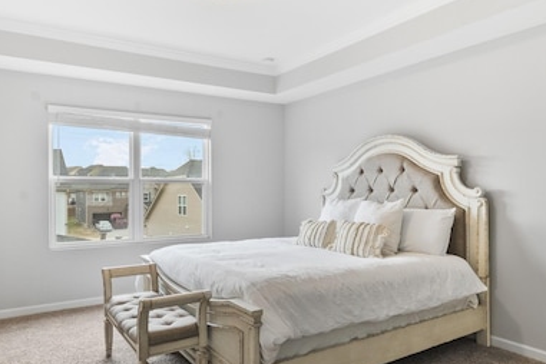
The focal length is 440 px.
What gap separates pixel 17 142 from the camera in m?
4.01

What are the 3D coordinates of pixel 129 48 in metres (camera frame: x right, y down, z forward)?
(-1.32, -1.23, 4.05)

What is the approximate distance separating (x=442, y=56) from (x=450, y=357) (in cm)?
234

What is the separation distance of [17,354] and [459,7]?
3.93 meters

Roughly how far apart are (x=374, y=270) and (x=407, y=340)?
521mm

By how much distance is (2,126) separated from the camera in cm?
394

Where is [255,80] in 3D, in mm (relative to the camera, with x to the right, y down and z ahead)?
(-192, -1110, 4865)

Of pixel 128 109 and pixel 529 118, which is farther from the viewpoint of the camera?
pixel 128 109

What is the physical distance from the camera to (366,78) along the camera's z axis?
4.32 m

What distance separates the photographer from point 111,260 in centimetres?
441

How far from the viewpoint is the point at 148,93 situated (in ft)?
15.1

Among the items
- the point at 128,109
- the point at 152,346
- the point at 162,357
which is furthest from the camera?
the point at 128,109

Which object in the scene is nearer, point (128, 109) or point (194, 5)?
point (194, 5)

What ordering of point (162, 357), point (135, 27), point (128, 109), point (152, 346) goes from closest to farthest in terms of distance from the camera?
point (152, 346) → point (162, 357) → point (135, 27) → point (128, 109)

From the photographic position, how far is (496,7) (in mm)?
2825

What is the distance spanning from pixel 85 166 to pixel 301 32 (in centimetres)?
246

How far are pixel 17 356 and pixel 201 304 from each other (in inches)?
64.6

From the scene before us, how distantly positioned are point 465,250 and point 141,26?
3157 millimetres

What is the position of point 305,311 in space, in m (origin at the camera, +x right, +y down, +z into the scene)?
(0.17, 0.68, 2.25)

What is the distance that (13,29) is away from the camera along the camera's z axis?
11.7 ft

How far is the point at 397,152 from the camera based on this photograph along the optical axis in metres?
3.91

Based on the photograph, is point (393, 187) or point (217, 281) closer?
point (217, 281)

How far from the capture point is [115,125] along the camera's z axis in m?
4.44
